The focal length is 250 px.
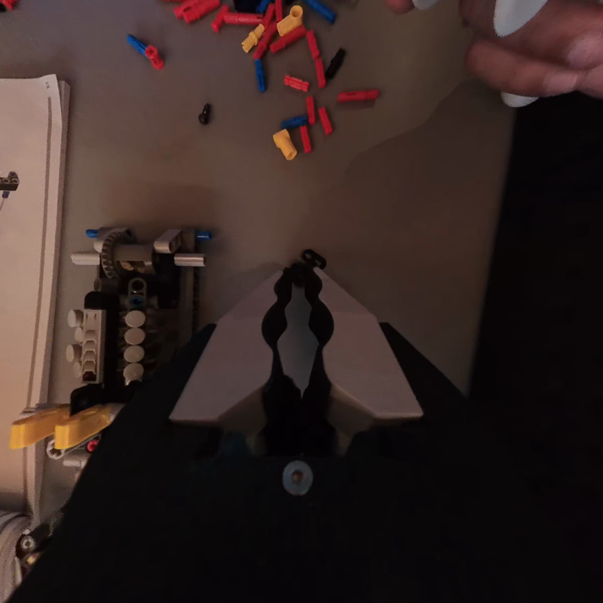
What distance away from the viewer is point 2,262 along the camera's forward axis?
0.154 meters

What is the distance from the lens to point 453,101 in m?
0.152

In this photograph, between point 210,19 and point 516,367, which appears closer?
point 516,367

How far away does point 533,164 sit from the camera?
0.136m

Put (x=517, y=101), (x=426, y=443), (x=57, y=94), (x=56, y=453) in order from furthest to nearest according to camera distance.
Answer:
(x=57, y=94), (x=517, y=101), (x=56, y=453), (x=426, y=443)

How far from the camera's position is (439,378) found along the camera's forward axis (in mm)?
75

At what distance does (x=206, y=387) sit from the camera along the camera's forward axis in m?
0.072

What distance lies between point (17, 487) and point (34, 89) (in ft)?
0.783

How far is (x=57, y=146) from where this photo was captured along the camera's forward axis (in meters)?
0.154

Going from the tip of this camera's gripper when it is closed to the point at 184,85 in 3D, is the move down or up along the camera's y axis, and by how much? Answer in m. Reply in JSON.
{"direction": "up", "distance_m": 0.119}

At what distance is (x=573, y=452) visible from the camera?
12.7cm

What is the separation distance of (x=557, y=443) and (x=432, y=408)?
4.71 inches

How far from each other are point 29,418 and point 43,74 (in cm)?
20.5

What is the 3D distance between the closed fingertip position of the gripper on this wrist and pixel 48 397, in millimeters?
170

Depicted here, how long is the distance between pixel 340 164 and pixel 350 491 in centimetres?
16.0

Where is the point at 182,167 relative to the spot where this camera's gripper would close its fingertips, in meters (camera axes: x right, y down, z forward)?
(-0.073, -0.068, 0.003)

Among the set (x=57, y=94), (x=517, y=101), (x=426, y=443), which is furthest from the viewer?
(x=57, y=94)

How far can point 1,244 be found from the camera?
15.5cm

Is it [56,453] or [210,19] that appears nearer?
[56,453]

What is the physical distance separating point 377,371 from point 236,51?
20.2cm

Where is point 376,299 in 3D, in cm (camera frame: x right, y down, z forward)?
(4.5, -0.1, 15.1)

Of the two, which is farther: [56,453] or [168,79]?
[168,79]

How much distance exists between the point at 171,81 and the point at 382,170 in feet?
0.463

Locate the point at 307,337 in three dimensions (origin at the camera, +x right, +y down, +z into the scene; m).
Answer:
(0.004, 0.021, 0.152)

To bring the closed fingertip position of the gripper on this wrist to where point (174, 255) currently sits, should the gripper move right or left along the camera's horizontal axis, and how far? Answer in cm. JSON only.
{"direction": "left", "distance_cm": 7.0}

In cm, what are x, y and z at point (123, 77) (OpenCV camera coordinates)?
(-11.1, -13.9, 15.7)

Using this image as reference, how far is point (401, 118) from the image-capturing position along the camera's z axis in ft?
0.501
